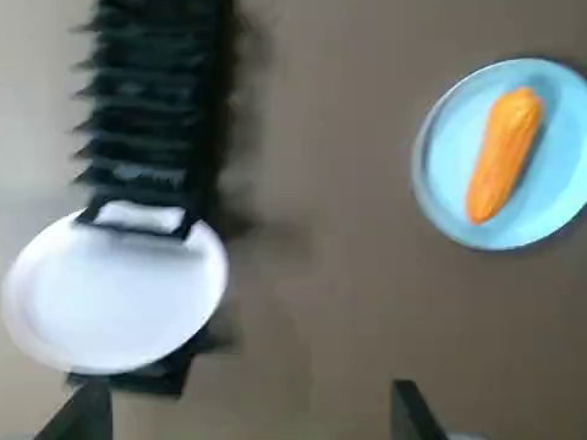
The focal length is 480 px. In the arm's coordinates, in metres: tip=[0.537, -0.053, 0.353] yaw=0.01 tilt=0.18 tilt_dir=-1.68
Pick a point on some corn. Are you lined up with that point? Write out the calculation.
Corn: at (504, 153)
Spot straight below the gripper: (279, 173)
Gap right in the picture: about 0.212 m
Gap up in the picture: about 0.025 m
Picture right, in the arm's axes = (cos(yaw), sin(yaw)) = (cos(0.01), sin(0.01)) = (1.000, 0.010)
Picture up, in the arm's axes = (-sin(yaw), cos(yaw)) = (-0.010, 1.000)
Move = gap right * picture right + gap up * picture up = 0.212 * (1.000, 0.010) + 0.025 * (-0.010, 1.000) = (0.212, 0.027) m
New position = tip + move = (0.537, -0.053) + (0.212, 0.027) = (0.749, -0.026) m
Length of the move = sqrt(0.212^2 + 0.027^2) = 0.214 m
Lined up (within 0.02 m)? 0.214 >= 0.02, so no
